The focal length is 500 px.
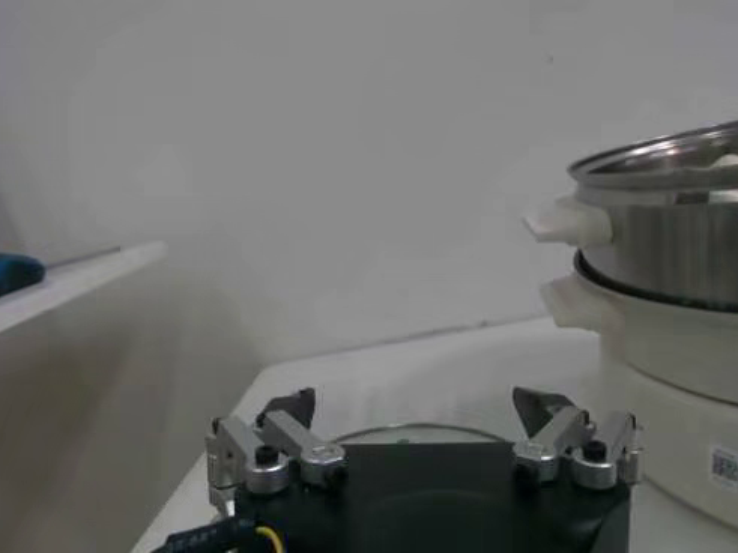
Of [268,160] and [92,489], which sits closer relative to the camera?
[268,160]

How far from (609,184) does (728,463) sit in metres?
0.171

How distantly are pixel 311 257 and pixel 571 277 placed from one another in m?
0.391

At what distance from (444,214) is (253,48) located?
316 mm

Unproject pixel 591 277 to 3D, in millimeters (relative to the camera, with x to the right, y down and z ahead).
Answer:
(153, 0, 332)

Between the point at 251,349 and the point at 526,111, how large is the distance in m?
0.496

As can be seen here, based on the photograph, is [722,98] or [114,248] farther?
[114,248]

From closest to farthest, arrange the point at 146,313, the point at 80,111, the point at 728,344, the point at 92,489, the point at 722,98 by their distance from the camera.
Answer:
the point at 728,344, the point at 722,98, the point at 80,111, the point at 146,313, the point at 92,489

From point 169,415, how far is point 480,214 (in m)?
0.560

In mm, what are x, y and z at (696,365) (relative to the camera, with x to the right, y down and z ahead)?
(183, 50, 266)

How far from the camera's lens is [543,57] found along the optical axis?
58.4cm

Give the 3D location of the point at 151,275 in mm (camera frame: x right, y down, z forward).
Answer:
(-310, -1, 714)

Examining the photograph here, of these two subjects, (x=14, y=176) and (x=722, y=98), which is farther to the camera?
(x=14, y=176)

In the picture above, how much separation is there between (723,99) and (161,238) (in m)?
0.742

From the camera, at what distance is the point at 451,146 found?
0.624m

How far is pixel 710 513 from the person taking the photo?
0.283 meters

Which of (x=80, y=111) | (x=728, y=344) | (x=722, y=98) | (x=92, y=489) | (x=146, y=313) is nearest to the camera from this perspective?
(x=728, y=344)

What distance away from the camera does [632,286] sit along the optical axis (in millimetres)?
291

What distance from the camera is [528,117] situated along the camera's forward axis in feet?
1.984

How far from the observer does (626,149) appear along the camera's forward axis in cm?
42.1

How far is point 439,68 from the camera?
0.601m

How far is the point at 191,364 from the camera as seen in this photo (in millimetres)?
747

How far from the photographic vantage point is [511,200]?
634 mm
